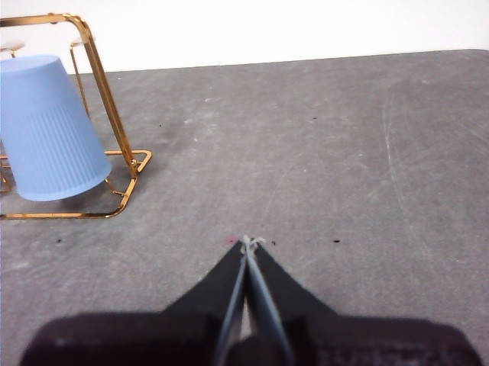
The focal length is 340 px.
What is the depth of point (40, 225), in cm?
33.3
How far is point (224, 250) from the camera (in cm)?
28.8
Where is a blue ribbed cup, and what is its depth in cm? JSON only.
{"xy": [58, 160], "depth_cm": 28.2}
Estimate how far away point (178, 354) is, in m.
0.053
